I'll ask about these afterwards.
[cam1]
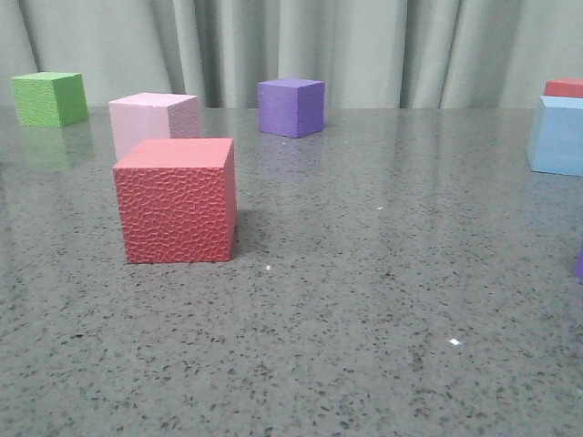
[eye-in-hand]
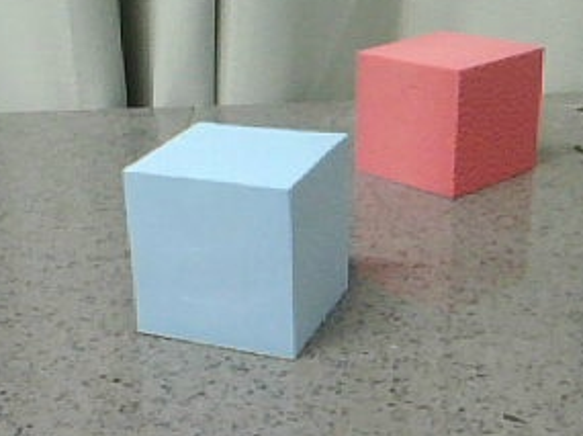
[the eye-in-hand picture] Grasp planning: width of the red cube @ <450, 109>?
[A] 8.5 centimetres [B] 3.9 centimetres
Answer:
[A]
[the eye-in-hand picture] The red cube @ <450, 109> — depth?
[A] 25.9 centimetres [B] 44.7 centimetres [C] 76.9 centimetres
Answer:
[B]
